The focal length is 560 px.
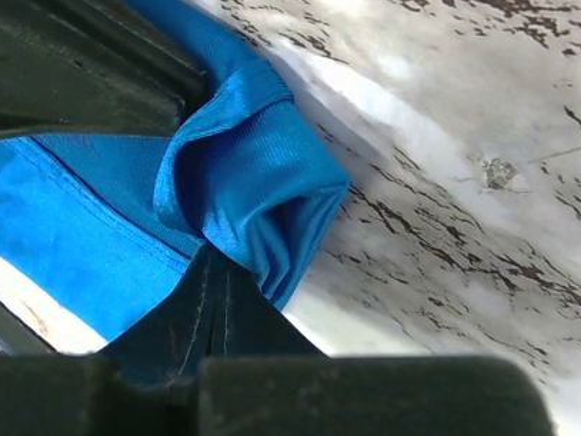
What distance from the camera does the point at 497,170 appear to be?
0.317 ft

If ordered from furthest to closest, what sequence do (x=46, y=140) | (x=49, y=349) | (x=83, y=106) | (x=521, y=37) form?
(x=49, y=349) > (x=46, y=140) > (x=83, y=106) > (x=521, y=37)

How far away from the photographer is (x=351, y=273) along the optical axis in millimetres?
134

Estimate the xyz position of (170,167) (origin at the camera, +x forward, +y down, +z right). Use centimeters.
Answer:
(11.6, -1.0, -2.5)

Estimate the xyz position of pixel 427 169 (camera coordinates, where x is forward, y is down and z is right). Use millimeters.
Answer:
(104, -9, 25)

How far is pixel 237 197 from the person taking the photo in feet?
0.368

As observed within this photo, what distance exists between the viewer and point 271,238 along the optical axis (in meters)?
0.115

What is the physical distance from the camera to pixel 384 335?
0.142m

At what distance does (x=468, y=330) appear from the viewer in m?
0.126

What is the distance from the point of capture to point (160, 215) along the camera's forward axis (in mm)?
134

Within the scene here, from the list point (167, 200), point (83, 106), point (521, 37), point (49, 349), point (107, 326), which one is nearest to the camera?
point (521, 37)

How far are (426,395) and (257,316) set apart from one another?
0.064m

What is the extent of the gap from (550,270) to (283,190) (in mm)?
50

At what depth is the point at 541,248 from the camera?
0.335 feet

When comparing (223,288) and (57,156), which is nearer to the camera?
(223,288)

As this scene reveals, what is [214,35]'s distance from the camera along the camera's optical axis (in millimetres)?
106

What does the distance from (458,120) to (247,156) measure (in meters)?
0.040

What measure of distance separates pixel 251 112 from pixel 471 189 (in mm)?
42

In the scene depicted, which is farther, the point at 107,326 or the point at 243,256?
the point at 107,326

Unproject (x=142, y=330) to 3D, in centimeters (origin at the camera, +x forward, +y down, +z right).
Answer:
(8.9, 1.8, -2.4)

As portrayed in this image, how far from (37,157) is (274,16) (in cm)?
10.9

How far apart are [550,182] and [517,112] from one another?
0.53 inches

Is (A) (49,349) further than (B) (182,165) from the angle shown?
Yes
